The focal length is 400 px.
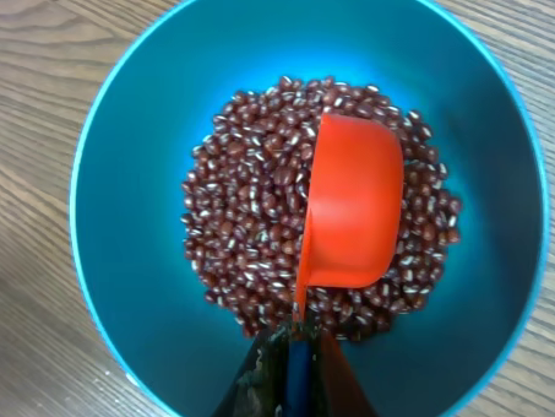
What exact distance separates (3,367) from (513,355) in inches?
13.43

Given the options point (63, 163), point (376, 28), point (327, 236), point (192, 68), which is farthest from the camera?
point (63, 163)

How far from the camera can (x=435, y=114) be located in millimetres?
164

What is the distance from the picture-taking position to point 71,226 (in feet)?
0.52

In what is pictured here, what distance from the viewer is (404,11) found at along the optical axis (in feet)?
0.42

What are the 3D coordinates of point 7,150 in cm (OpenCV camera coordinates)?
(-19.3, -4.2, 29.9)

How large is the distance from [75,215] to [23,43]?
209mm

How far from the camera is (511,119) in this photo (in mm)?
115

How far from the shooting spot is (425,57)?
0.14 meters

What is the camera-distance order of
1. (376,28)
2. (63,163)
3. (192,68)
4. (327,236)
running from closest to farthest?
1. (327,236)
2. (376,28)
3. (192,68)
4. (63,163)

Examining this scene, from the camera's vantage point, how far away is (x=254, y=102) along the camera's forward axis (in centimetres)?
19.0

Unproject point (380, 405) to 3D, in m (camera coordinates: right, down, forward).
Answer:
(0.038, 0.072, 0.143)

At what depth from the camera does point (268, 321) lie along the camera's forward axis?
7.54 inches

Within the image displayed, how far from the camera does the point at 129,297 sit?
0.556 feet

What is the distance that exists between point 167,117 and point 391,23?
0.338 feet

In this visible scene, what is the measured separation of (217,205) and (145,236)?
0.04 m

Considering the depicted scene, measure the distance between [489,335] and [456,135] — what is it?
0.258ft

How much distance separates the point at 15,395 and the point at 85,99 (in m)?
0.22

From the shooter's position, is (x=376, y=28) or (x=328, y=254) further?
(x=376, y=28)

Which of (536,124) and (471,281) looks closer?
(471,281)

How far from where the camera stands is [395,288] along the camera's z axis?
0.568 feet

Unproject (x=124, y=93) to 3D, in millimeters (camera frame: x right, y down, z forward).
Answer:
(-59, -45, 159)
